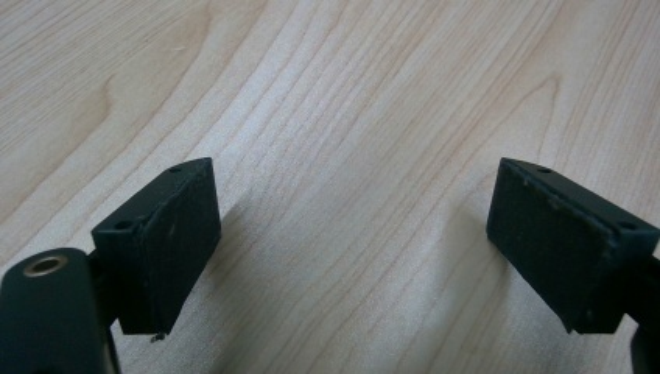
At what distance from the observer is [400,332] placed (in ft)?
0.293

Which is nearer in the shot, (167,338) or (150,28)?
(167,338)

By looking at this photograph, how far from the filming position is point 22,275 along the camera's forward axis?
49mm

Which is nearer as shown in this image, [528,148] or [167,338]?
[167,338]

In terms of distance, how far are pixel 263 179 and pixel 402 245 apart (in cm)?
4.7

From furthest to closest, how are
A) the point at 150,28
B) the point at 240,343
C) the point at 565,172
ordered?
the point at 150,28 → the point at 565,172 → the point at 240,343

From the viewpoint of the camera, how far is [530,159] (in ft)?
0.363

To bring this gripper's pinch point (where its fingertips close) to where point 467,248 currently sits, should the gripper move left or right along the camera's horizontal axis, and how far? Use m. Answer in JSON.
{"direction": "right", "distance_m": 0.030}

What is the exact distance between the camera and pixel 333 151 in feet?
0.365

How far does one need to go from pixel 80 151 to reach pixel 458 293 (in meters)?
0.127

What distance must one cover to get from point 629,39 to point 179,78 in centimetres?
17.5

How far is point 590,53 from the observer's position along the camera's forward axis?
12.9cm

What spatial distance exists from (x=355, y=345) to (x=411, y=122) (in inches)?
2.86

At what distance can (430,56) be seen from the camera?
12.8cm

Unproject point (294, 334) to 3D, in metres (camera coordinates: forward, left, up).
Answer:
(0.089, 0.009, -0.039)

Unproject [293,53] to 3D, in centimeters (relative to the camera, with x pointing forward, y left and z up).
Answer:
(12.8, 1.4, 5.1)

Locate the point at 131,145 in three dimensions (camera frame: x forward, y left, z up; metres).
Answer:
(0.112, 0.066, 0.014)

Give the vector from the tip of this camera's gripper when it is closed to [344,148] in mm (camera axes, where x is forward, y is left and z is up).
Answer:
(0, 5, 15)

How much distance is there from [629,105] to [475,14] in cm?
6.5

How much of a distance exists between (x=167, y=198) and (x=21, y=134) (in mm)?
90

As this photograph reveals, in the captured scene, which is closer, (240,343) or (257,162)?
(240,343)

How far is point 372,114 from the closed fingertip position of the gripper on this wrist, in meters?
0.028

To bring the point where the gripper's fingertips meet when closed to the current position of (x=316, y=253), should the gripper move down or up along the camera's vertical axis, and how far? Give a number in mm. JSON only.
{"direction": "down", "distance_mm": 17}

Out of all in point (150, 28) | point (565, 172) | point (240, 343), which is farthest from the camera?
point (150, 28)

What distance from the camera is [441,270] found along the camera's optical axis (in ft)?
0.315

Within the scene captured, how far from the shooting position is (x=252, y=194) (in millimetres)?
105

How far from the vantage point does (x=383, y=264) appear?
9.7cm
